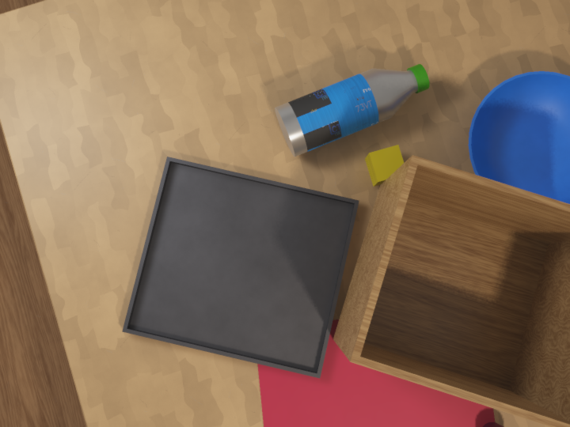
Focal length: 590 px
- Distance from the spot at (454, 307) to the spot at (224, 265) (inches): 10.3
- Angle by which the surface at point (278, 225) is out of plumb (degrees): 90
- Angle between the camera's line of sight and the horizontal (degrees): 84
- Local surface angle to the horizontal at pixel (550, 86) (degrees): 55
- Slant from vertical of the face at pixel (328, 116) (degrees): 74
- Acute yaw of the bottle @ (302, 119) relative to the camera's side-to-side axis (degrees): 22
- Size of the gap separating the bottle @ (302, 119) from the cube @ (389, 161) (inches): 1.1
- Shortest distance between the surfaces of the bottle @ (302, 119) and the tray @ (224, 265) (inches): 1.2
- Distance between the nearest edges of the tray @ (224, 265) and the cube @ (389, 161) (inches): 1.0
